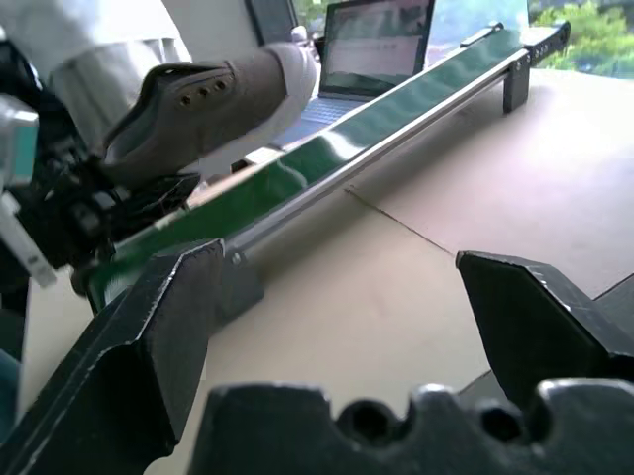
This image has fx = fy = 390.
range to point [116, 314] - 6.3 centimeters.
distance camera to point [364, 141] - 35.4 centimeters.
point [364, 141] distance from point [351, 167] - 3.6 centimeters.
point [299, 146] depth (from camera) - 35.7 centimeters.
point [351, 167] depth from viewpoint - 33.5 centimeters.
